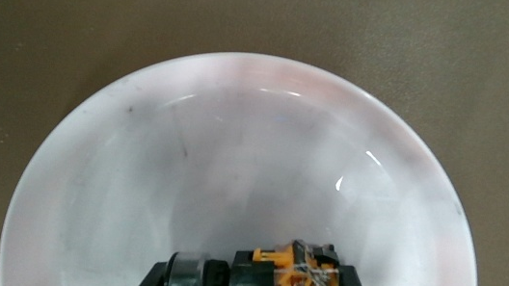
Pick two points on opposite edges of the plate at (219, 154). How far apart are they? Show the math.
Real span ≈ 16.9 cm
Opposite edges: (15, 191), (455, 194)
Apparent span = sqrt((455 - 15)^2 + (194 - 191)^2) = 440 px
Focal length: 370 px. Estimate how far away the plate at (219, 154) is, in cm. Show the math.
Distance from the camera = focal length * real span / apparent span = 370 * 16.9 / 440 = 14.2 cm
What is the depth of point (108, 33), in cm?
15.3
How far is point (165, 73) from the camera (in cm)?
14.0
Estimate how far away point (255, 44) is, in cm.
15.2
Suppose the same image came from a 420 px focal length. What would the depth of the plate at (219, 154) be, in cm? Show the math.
Distance from the camera = focal length * real span / apparent span = 420 * 16.9 / 440 = 16.1 cm
